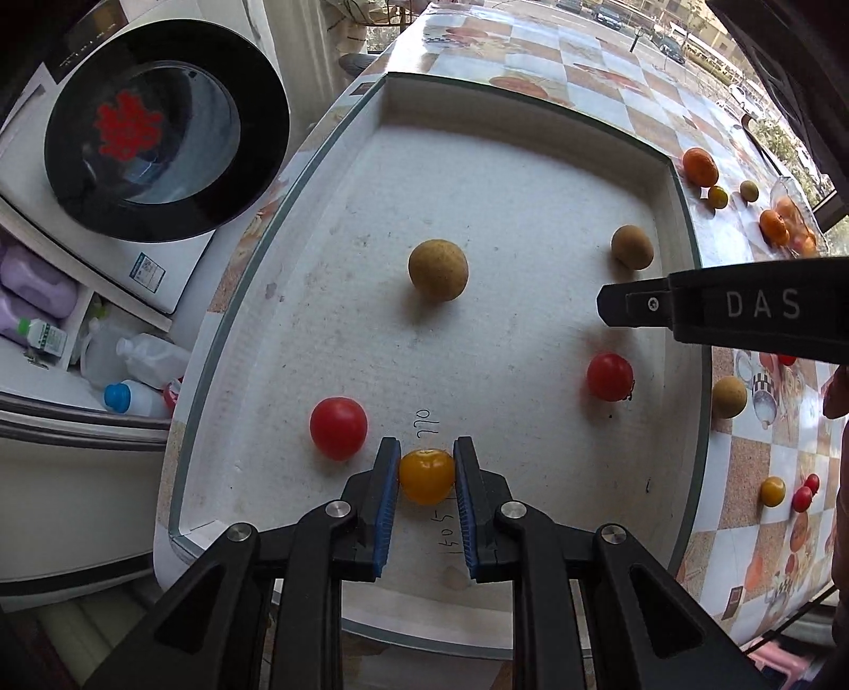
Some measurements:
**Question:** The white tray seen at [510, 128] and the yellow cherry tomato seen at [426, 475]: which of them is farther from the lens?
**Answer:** white tray

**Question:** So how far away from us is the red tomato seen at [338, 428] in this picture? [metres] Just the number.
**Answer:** 0.116

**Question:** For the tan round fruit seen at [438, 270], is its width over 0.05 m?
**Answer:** no

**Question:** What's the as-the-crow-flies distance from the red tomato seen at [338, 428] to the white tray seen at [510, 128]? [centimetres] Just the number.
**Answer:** 21.9

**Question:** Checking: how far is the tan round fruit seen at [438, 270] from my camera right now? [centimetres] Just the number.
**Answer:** 12.8

